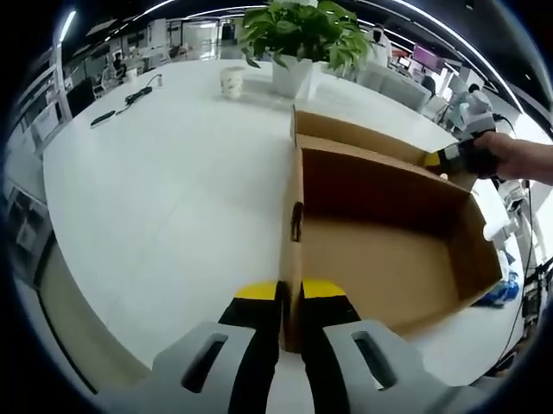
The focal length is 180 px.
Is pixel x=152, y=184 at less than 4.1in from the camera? No
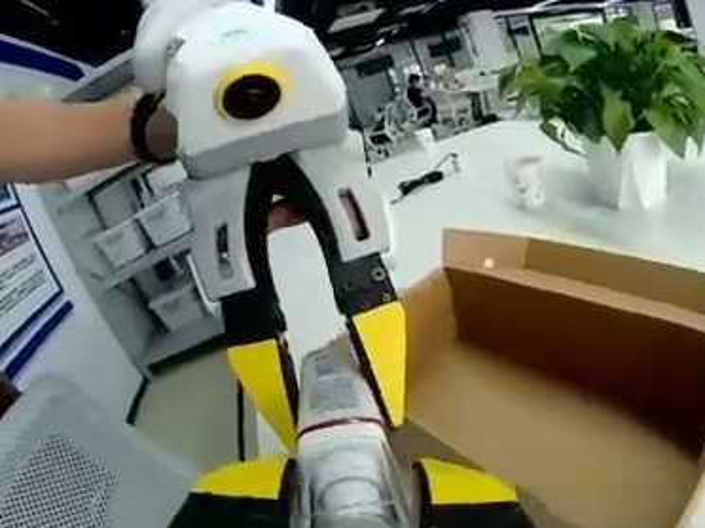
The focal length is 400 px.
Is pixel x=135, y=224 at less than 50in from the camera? No
